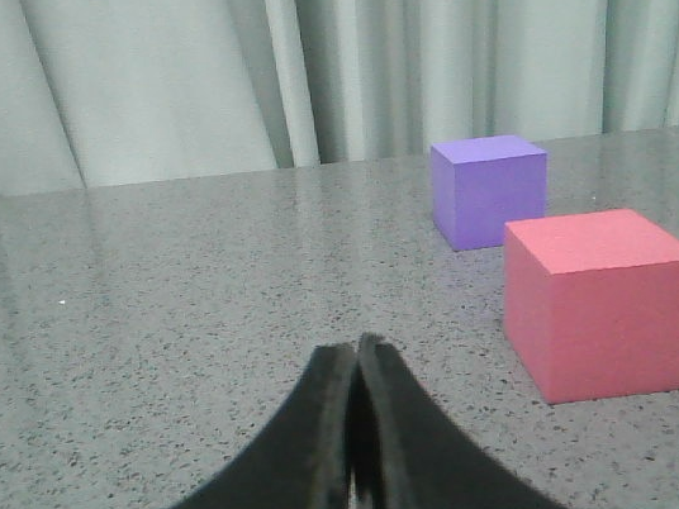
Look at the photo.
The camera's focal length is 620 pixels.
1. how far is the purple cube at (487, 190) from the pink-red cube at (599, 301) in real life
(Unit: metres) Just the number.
0.166
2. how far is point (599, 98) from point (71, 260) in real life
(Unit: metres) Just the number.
0.537
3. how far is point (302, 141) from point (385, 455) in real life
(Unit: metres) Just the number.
0.590
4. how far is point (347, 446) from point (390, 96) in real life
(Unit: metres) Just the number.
0.602
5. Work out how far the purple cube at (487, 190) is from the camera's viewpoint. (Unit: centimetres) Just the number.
39.0
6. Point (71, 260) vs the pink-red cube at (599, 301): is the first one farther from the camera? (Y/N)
Y
